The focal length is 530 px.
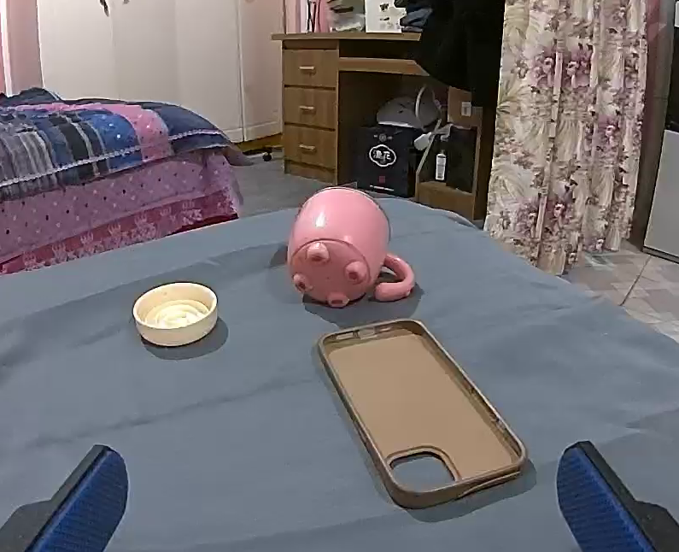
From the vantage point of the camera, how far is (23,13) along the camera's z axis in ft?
7.01

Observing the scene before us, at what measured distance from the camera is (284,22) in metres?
3.07

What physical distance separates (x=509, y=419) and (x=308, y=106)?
7.877 feet

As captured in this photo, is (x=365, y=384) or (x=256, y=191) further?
(x=256, y=191)

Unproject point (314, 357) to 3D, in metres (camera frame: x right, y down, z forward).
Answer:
(-0.016, 0.053, 0.339)

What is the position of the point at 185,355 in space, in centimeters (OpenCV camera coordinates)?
(-10.2, 5.2, 33.8)

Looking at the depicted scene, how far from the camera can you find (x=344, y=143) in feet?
8.09

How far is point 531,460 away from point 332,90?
2.32 m

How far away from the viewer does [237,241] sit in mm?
492

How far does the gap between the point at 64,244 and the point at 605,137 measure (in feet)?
5.11

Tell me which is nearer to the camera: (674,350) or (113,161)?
(674,350)

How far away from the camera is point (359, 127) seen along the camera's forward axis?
247.2 centimetres

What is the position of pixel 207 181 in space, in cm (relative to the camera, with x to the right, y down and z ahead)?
(-34.4, -24.8, 133.4)

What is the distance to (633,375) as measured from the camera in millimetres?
315

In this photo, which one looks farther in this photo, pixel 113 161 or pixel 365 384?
pixel 113 161

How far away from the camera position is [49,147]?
1.05 meters

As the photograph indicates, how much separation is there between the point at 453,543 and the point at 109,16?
2.75 meters

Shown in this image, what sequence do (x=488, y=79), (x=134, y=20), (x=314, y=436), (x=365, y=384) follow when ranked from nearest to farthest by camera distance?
(x=314, y=436), (x=365, y=384), (x=488, y=79), (x=134, y=20)

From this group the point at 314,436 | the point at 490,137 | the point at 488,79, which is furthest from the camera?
the point at 490,137

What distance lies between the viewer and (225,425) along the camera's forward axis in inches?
11.01

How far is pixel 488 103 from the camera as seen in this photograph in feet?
5.67

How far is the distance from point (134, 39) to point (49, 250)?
71.03 inches

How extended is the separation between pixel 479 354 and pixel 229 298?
0.20 metres
